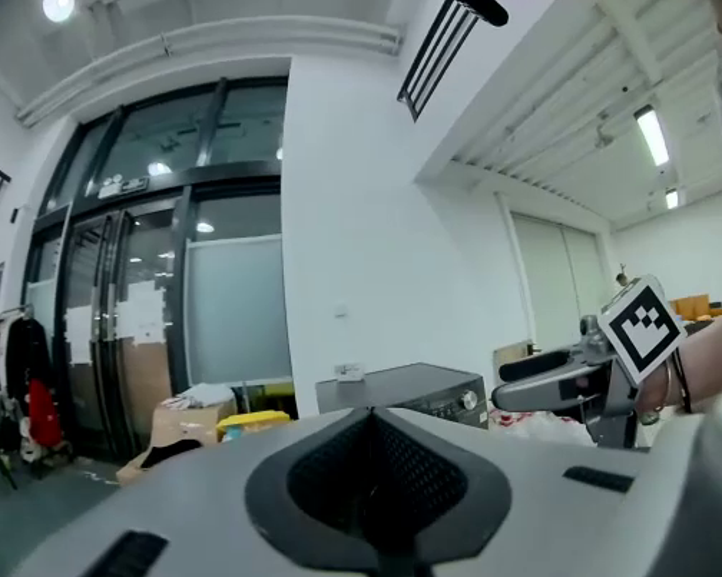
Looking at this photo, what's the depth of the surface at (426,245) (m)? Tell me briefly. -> In this image, the depth of the surface at (426,245) is roughly 1.763 metres.
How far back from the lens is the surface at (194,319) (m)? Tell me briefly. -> The range from the camera to the surface at (194,319) is 1.518 metres.
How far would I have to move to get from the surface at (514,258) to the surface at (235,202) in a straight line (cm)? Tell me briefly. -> The surface at (235,202) lies at a distance from the surface at (514,258) of about 290.4 centimetres.
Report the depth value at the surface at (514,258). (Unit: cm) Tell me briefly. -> The range from the camera to the surface at (514,258) is 201.3 centimetres.
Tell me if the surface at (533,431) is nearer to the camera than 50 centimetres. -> no
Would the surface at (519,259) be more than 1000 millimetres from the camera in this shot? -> yes
